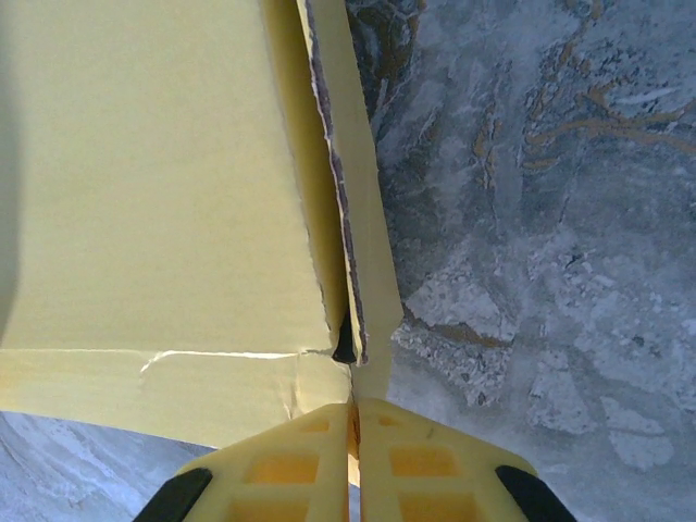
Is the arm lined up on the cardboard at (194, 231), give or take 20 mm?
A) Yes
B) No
B)
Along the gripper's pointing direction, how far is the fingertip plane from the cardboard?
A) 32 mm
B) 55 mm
B)
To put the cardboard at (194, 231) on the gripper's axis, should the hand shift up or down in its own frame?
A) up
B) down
A)
